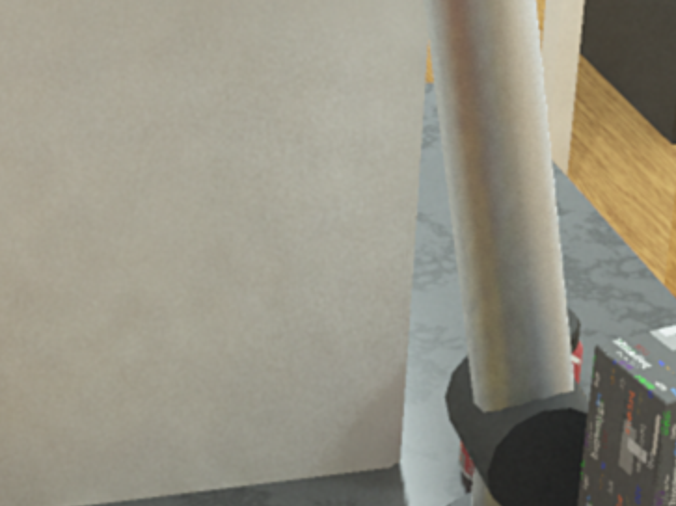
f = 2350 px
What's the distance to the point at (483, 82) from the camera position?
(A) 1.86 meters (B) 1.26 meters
(B) 1.26 meters
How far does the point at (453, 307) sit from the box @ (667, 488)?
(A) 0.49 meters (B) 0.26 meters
(A) 0.49 meters
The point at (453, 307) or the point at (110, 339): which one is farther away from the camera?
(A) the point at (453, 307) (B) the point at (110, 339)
(A) the point at (453, 307)
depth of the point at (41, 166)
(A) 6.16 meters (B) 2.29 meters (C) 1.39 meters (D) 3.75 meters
(C) 1.39 meters
